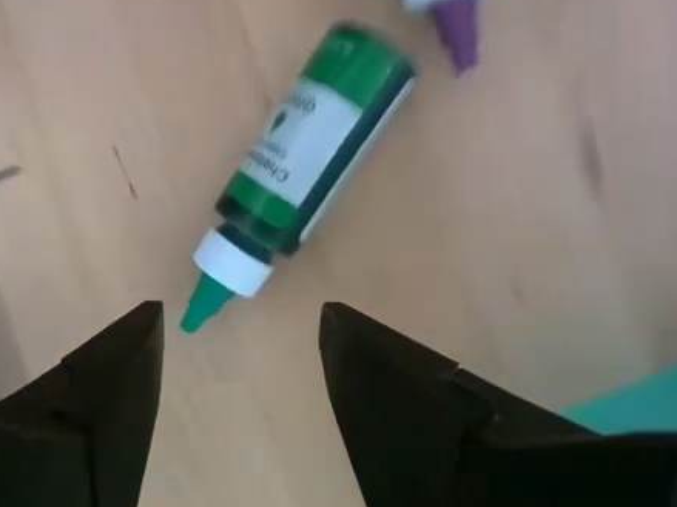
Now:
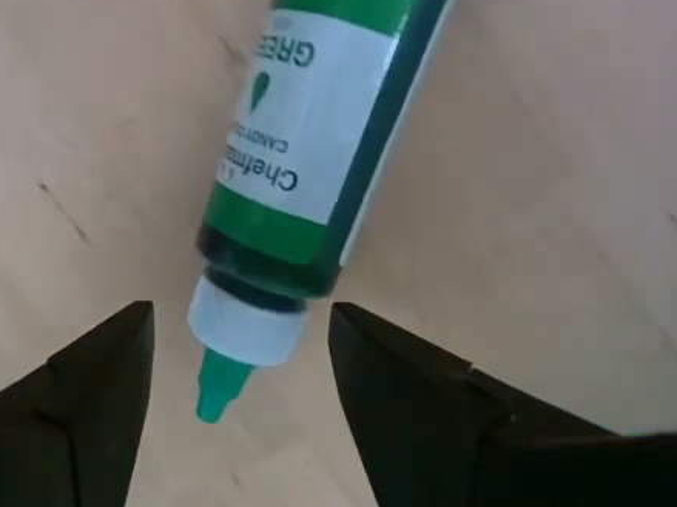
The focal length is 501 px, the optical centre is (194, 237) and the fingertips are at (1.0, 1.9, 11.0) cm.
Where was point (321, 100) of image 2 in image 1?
[312, 134]
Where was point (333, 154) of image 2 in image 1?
[311, 166]
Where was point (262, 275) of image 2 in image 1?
[252, 230]
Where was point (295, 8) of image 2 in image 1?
[314, 79]
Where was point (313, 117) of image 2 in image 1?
[305, 142]
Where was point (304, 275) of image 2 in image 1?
[277, 234]
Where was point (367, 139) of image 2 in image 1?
[333, 164]
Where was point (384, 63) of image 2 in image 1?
[353, 122]
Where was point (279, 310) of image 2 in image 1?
[258, 258]
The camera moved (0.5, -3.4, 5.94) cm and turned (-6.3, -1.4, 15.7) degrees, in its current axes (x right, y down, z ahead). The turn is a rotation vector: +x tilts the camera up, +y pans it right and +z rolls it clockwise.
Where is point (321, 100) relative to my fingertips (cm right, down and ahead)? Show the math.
Same point in image 1: (312, 134)
Lens distortion: small
Corrected for the turn = (312, 134) rotated by (6.3, 1.4, -15.7) degrees = (288, 44)
Disparity in y = 44 - 100 = -56 px
Pixels from centre = 44 - 237 = -193 px
Depth = (focal length · move down - pixels from centre · move ahead) / disparity = (501 · (-3.4) - (-193) · 5.94) / (-56) = (-1703.4 - (-1146.42)) / (-56) = -556.98 / (-56) = 9.9 cm
Right of the camera = (x - centre x) · depth / focal length = (321 - 194) · 9.9 / 501 = 2.5 cm
Down from the camera = (y - centre y) · depth / focal length = (100 - 237) · 9.9 / 501 = -2.7 cm
From the fingertips = (right, down, depth) - fingertips = (2.5, -2.7, 9.9) - (1.0, 1.9, 11.0) = (1.5, -4.6, -1.1) cm
Would the fingertips close on that exact spot? no
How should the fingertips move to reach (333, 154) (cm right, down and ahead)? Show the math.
Same point in image 1: (311, 166)
Lens distortion: small
Corrected for the turn = (311, 166) rotated by (6.3, 1.4, -15.7) degrees = (295, 77)
Disparity in y = 77 - 154 = -77 px
Pixels from centre = 77 - 237 = -160 px
Depth = (focal length · move down - pixels from centre · move ahead) / disparity = (501 · (-3.4) - (-160) · 5.94) / (-77) = (-1703.4 - (-950.4)) / (-77) = -753 / (-77) = 9.8 cm
Right of the camera = (x - centre x) · depth / focal length = (333 - 194) · 9.8 / 501 = 2.7 cm
Down from the camera = (y - centre y) · depth / focal length = (154 - 237) · 9.8 / 501 = -1.6 cm
From the fingertips = (right, down, depth) - fingertips = (2.7, -1.6, 9.8) - (1.0, 1.9, 11.0) = (1.7, -3.5, -1.2) cm
Would the fingertips close on that exact spot? no
